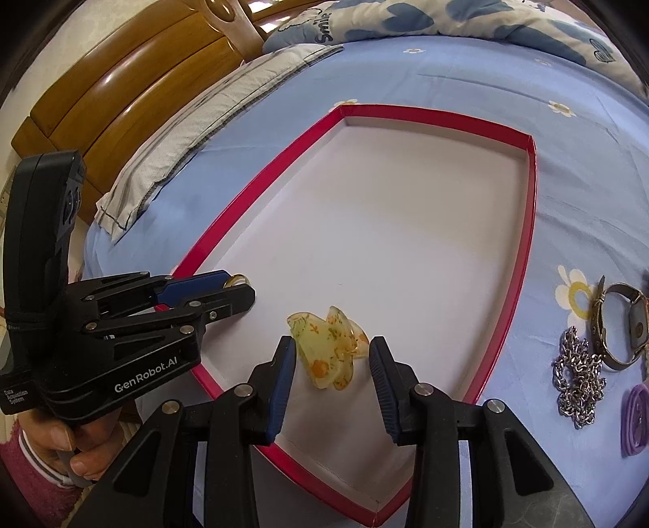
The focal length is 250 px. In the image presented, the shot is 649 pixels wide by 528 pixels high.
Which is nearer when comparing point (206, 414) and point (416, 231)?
point (206, 414)

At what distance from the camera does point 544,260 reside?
4.62 inches

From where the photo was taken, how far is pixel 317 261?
0.171 m

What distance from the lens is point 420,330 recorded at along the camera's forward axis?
0.127 meters

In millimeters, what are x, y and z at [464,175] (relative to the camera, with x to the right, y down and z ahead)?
(109, -84, 169)

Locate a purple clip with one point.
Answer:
(637,418)

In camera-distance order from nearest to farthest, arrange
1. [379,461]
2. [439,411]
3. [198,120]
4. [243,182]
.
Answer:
[439,411] < [379,461] < [243,182] < [198,120]

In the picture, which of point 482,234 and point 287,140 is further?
point 287,140

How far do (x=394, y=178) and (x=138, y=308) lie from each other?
0.214 meters

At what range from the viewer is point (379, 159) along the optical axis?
0.207 metres

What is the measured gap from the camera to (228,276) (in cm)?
17.8

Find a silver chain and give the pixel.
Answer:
(576, 376)

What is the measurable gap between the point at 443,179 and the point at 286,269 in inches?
5.57

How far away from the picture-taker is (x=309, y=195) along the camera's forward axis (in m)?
0.210

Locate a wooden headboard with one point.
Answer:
[122, 85]

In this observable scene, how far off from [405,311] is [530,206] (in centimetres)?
10.5

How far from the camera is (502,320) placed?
0.095 metres

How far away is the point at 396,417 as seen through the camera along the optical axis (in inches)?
2.67

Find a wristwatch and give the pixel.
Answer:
(620, 325)

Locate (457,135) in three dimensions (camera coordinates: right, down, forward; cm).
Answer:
(12.2, -13.8, 18.7)

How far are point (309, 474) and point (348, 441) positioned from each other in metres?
0.028
